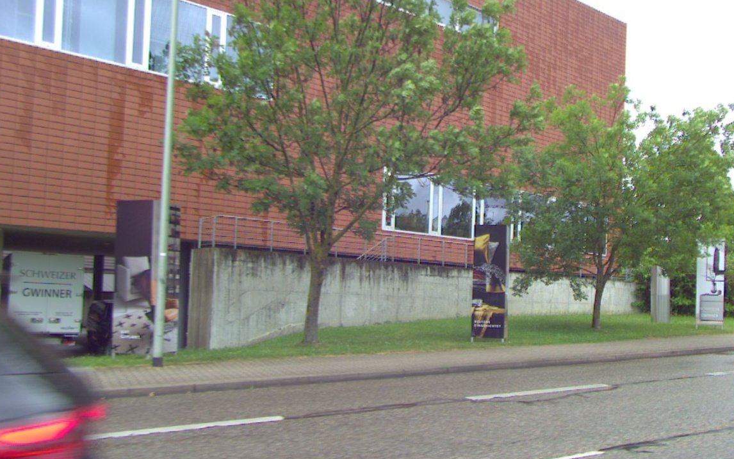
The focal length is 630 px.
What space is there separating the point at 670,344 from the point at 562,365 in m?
5.12

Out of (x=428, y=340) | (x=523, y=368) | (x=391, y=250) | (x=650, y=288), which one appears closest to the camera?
(x=523, y=368)

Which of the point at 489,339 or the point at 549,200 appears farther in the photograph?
the point at 549,200

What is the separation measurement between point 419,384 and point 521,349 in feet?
17.4

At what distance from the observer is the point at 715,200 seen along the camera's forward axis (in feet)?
57.3

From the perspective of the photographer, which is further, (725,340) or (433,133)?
(725,340)

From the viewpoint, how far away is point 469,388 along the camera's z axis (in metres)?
9.82

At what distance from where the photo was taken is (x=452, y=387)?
9.94 m

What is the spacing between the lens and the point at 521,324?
2030 centimetres

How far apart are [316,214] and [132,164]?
22.4ft

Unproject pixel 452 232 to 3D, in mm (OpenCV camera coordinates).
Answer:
(3780, 142, 27761)

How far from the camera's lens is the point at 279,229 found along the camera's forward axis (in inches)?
907

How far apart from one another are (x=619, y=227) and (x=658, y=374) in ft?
33.2

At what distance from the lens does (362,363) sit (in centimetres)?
1230

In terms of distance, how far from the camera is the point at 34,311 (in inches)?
74.6

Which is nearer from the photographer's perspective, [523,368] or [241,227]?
[523,368]

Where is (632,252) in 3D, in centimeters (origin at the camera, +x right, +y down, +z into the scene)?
(946, 77, 2216)

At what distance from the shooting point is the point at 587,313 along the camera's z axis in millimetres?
25479

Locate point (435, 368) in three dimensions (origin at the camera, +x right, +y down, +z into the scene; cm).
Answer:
(139, 267, 1248)

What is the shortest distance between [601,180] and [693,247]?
12.1ft

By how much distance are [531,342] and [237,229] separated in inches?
433

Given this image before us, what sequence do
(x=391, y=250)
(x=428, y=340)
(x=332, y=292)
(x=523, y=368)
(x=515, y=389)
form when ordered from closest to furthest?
1. (x=515, y=389)
2. (x=523, y=368)
3. (x=428, y=340)
4. (x=332, y=292)
5. (x=391, y=250)

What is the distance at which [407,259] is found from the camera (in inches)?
949
